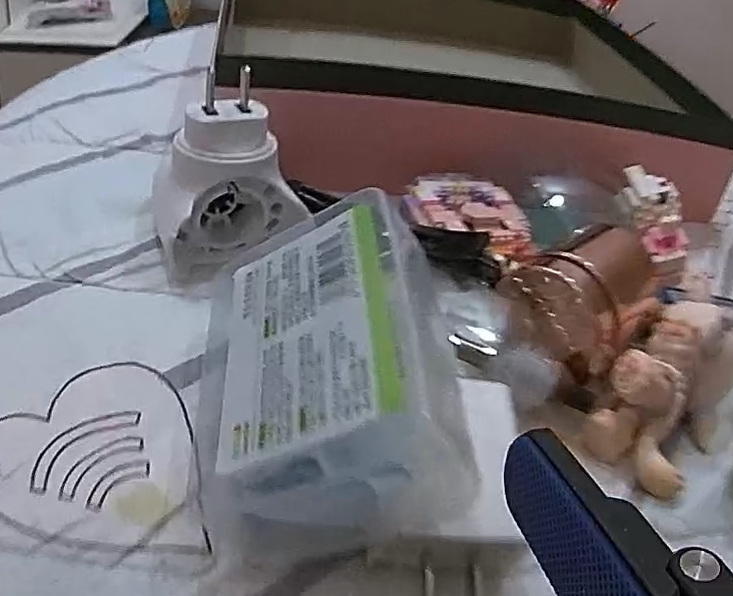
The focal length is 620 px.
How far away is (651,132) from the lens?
274 millimetres

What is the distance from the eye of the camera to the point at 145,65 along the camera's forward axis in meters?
0.340

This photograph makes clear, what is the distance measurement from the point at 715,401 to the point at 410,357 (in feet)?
0.460

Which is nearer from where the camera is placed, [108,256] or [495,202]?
[108,256]

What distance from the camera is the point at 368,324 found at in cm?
13.9

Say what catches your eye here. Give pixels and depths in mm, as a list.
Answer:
- white adapter (470, 490): 137 mm

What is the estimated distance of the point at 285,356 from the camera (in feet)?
0.477

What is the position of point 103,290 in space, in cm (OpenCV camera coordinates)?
(-8.7, -0.2, 19.3)

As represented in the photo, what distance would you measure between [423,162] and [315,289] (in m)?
0.129

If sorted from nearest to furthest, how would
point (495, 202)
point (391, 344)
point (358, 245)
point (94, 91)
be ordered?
point (391, 344) → point (358, 245) → point (495, 202) → point (94, 91)

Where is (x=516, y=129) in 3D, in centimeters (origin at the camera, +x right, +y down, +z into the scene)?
(6.8, -7.2, 26.1)

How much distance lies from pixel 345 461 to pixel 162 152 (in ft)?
0.637

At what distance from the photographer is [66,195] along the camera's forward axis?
228mm

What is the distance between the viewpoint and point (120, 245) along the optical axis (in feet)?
0.694

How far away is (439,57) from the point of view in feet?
1.358

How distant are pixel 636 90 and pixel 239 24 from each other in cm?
28.5

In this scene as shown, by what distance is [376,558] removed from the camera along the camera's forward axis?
144 mm

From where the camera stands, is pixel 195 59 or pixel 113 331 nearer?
pixel 113 331
